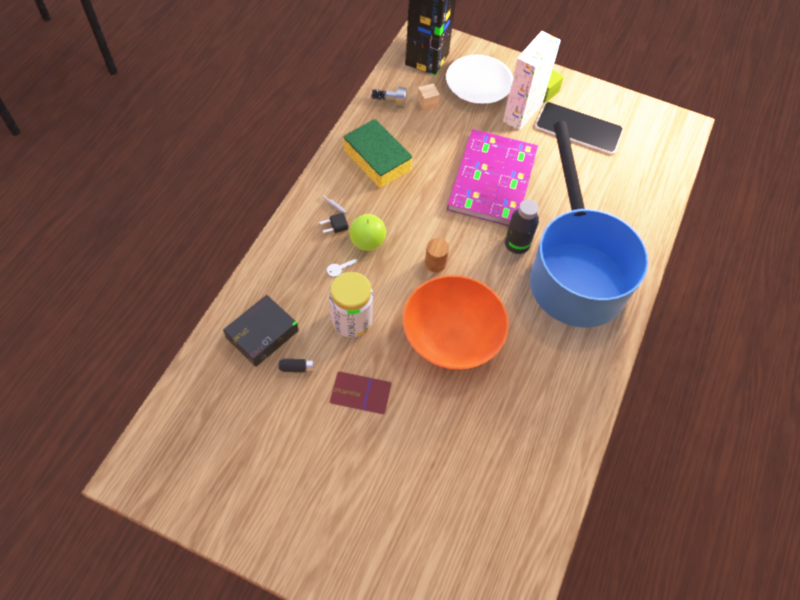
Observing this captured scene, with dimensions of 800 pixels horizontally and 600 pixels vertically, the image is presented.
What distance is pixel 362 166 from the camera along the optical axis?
4.313 ft

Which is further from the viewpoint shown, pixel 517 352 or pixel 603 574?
pixel 603 574

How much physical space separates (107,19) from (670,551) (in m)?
2.498

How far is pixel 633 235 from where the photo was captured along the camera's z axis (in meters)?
1.168

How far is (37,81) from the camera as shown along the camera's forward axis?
245.1 centimetres

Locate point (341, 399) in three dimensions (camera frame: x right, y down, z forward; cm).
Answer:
(-8.9, 15.1, 110.2)

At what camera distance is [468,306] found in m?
1.178

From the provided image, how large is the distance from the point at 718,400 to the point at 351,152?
1274 mm

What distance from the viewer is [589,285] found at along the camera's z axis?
3.994 feet

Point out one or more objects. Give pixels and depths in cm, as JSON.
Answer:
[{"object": "block", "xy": [428, 97], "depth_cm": 137.8}, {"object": "bolt", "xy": [391, 96], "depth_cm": 138.3}]

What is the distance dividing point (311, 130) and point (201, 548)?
65.55 inches

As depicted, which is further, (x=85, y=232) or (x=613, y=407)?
(x=85, y=232)

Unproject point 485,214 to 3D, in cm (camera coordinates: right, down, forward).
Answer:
(14.9, -14.9, 126.7)

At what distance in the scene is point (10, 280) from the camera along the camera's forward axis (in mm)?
2068

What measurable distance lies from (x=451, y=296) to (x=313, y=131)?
1.380 metres

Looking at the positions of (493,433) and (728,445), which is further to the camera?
(728,445)

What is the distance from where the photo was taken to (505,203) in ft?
4.198

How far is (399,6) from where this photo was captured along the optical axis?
106.77 inches
